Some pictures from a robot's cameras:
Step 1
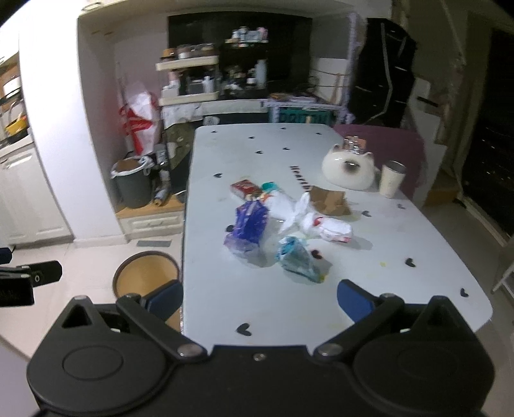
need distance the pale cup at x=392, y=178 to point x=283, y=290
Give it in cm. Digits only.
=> 48
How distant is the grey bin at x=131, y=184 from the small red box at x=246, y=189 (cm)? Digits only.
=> 99
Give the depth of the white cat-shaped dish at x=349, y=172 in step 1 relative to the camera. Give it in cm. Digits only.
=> 67
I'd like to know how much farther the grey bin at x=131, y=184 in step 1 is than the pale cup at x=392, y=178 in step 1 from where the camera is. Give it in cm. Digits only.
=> 63
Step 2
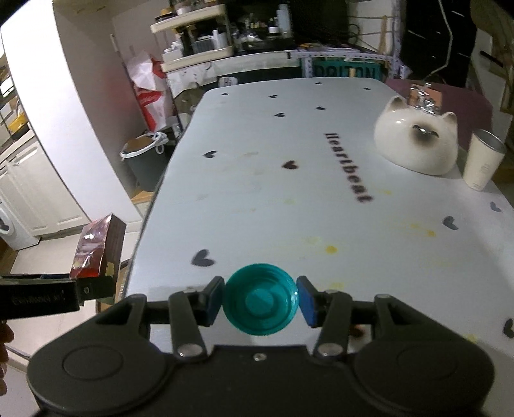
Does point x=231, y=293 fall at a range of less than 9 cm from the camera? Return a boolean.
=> False
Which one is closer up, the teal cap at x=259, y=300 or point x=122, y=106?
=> teal cap at x=259, y=300
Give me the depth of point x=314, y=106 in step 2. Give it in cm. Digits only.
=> 59
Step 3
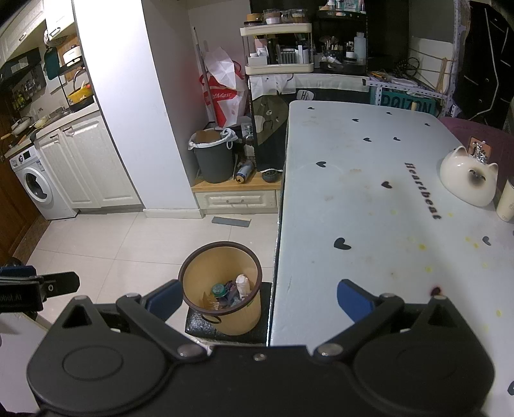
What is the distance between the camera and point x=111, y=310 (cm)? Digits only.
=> 7
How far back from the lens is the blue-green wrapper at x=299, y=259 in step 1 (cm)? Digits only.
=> 43
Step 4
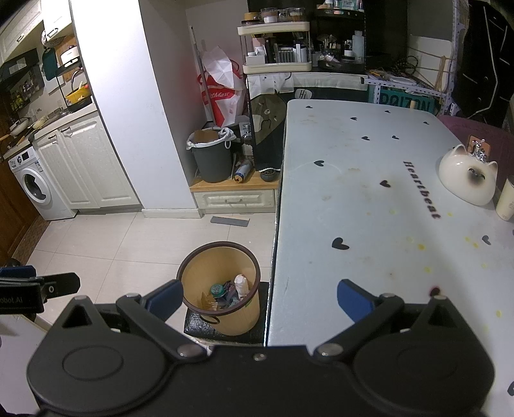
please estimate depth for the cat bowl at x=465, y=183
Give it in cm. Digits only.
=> 41
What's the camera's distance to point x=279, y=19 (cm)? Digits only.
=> 79
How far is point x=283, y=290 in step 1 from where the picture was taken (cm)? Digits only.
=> 43
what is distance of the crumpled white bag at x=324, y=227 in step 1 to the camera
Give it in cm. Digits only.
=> 51
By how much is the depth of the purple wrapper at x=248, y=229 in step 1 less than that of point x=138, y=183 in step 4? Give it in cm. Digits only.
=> 92
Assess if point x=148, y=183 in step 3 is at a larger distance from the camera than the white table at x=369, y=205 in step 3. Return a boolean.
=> True
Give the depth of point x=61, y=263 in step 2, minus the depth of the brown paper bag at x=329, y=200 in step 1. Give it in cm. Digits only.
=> 70
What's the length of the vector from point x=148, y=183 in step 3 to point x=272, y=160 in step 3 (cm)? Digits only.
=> 79
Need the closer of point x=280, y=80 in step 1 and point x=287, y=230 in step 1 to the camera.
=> point x=287, y=230 in step 1
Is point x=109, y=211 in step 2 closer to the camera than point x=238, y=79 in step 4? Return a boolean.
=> False
